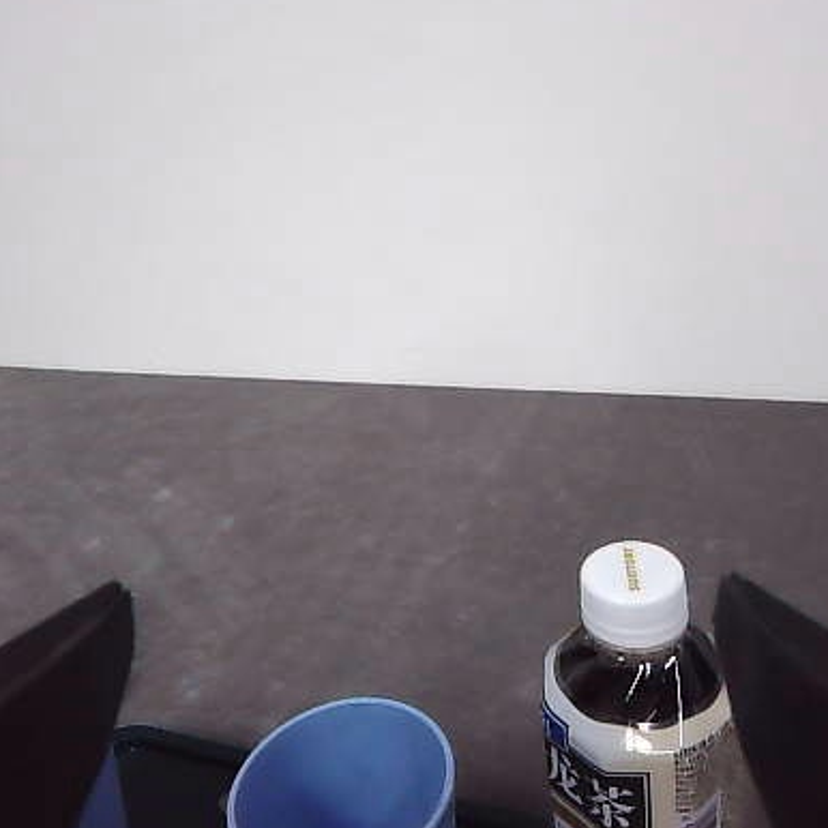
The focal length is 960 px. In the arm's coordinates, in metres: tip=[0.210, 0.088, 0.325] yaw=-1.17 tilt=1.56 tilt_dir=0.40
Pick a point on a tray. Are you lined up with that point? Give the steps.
Tray: pixel (174, 777)
Going straight down, the gripper lands: below the image
Offset right in the image ≈ -0.183 m
Offset up in the image ≈ 0.287 m
Image right, in the arm's axes = (cos(yaw), sin(yaw)) = (cos(-1.17), sin(-1.17)) = (0.390, -0.921)
Image up, in the arm's axes = (-sin(yaw), cos(yaw)) = (0.921, 0.390)
Move = offset right × image right + offset up × image up = -0.183 × (0.390, -0.921) + 0.287 × (0.921, 0.390) = (0.193, 0.280) m
Goal = tip + move = (0.210, 0.088) + (0.193, 0.280) = (0.403, 0.368) m
Length of the move = √(0.193² + 0.280²) = 0.340 m
Lined up (within 0.02 m)? 0.340 ≥ 0.02, so no
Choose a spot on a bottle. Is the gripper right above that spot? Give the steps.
Bottle: pixel (642, 745)
Going straight down, the gripper lands: below the image
Offset right in the image ≈ 0.038 m
Offset up in the image ≈ 0.114 m
Image right, in the arm's axes = (cos(yaw), sin(yaw)) = (cos(-1.17), sin(-1.17)) = (0.390, -0.921)
Image up, in the arm's axes = (-sin(yaw), cos(yaw)) = (0.921, 0.390)
Move = offset right × image right + offset up × image up = 0.038 × (0.390, -0.921) + 0.114 × (0.921, 0.390) = (0.120, 0.009) m
Goal = tip + move = (0.210, 0.088) + (0.120, 0.009) = (0.330, 0.097) m
Length of the move = √(0.120² + 0.009²) = 0.120 m
Lined up (within 0.02 m)? 0.120 ≥ 0.02, so no
